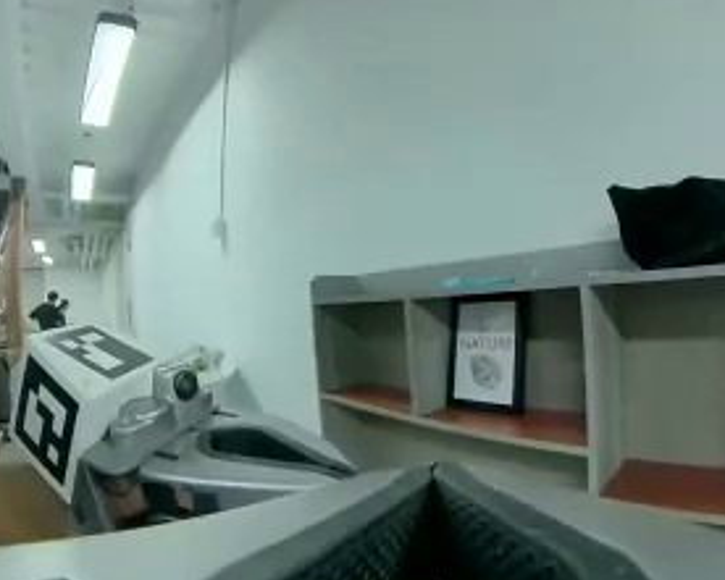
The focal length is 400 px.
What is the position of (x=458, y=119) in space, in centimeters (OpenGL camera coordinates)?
(18.1, 33.6, -72.3)

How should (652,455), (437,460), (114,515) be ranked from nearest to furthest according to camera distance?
(114,515) < (652,455) < (437,460)

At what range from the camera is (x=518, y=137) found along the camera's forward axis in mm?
621

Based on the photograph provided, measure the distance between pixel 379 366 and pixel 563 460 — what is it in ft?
1.50

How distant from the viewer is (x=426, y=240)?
0.80m

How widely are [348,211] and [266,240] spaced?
47.8 cm

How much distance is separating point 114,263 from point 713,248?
14.915 ft

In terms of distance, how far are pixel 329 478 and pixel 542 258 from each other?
527 millimetres

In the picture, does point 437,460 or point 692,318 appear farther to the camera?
point 437,460

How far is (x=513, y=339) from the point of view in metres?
0.63

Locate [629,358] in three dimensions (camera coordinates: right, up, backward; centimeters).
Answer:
(37.6, -10.3, -48.7)

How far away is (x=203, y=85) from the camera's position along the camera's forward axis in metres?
2.07

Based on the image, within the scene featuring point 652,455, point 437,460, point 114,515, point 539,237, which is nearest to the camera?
point 114,515

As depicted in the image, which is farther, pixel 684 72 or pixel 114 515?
pixel 684 72

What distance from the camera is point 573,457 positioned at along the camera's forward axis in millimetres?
552

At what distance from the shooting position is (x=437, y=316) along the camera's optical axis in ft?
2.35

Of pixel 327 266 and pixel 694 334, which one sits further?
pixel 327 266

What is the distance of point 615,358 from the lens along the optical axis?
1.564 ft

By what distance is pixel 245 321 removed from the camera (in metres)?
1.54

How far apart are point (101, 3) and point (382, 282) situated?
2208 mm

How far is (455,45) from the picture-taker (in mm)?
721

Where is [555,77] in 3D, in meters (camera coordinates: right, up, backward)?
(0.311, 0.356, -0.558)

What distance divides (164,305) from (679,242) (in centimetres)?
283.1
